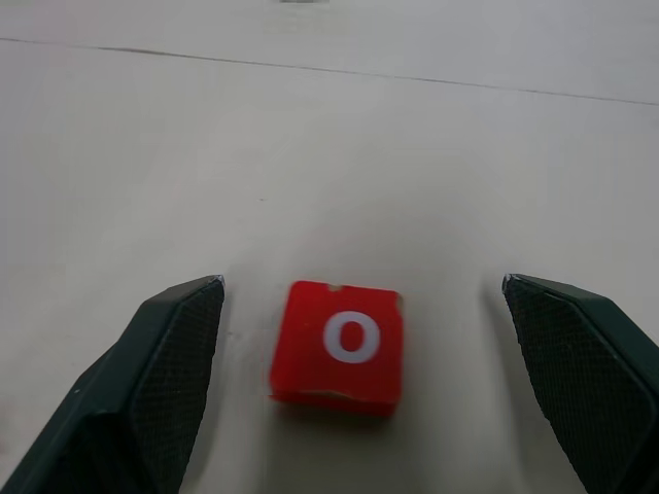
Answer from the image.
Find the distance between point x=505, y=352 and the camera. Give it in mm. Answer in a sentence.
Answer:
The estimated depth of point x=505, y=352 from the camera is 102 mm.
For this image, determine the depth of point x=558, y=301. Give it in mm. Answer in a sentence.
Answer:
The estimated depth of point x=558, y=301 from the camera is 77 mm.
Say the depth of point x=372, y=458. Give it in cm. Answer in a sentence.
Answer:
The distance from the camera to point x=372, y=458 is 8.6 cm.
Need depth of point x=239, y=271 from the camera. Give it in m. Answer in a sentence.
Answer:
The estimated depth of point x=239, y=271 from the camera is 0.117 m.
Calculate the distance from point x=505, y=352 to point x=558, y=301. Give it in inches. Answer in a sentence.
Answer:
The Euclidean distance from point x=505, y=352 to point x=558, y=301 measures 1.2 in.
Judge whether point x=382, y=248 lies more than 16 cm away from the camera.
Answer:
no
